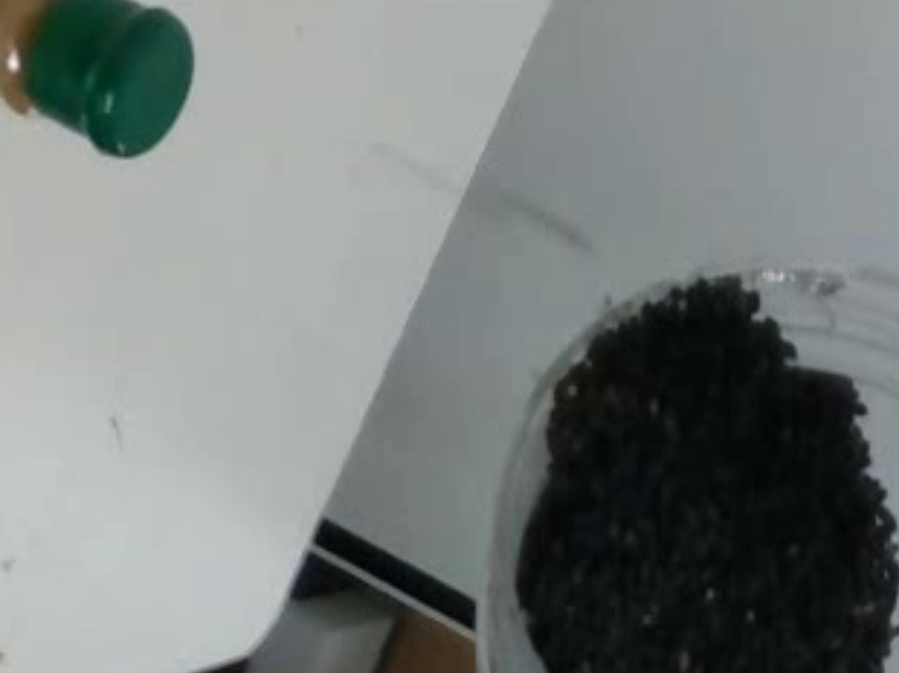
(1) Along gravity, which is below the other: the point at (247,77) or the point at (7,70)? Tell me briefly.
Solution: It's the point at (247,77).
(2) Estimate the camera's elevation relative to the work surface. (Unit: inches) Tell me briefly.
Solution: The camera is at 12.5 inches.
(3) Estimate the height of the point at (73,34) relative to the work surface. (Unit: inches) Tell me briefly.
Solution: It's 3.4 inches up.
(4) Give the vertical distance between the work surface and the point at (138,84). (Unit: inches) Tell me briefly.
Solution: It's 4.0 inches up.
